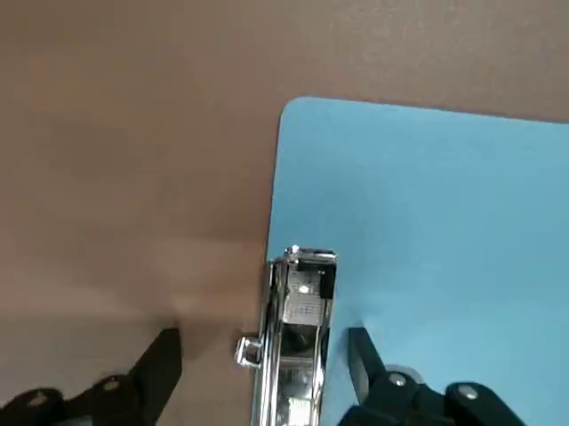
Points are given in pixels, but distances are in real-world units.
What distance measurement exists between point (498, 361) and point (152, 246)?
6.18 inches

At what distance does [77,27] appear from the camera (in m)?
0.134

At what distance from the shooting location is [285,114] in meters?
0.138

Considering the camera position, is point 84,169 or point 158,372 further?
point 84,169

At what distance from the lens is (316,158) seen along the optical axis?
14.0cm

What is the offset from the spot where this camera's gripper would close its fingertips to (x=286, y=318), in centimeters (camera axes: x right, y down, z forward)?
(0.9, -1.2, -1.5)

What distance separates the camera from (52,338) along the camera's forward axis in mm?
146

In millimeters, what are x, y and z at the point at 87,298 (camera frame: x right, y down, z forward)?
(-84, 36, 145)

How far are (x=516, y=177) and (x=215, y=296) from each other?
135 mm

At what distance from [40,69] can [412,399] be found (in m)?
0.176

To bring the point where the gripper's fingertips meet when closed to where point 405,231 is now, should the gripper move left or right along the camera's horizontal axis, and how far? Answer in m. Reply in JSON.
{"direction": "right", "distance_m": 0.059}

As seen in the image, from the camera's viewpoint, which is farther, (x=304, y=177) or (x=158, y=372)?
(x=304, y=177)

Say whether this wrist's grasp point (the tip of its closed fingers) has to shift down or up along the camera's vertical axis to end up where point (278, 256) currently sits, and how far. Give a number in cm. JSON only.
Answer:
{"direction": "up", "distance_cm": 3.7}

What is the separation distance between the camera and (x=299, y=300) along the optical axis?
0.461 feet

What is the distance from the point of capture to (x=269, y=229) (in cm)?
14.3

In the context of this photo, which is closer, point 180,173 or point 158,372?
point 158,372

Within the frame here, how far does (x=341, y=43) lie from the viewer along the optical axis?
135 millimetres

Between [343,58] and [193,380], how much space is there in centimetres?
14.9

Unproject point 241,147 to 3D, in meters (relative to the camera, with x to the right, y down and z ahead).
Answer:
(-0.018, -0.027, 0.139)

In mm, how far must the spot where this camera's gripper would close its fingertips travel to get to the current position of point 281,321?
19

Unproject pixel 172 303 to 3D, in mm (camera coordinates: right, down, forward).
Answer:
(-48, 38, 146)

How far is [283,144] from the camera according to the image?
0.139 m

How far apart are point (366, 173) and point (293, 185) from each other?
30 mm

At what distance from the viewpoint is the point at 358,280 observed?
145mm

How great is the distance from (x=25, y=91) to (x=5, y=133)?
19 millimetres
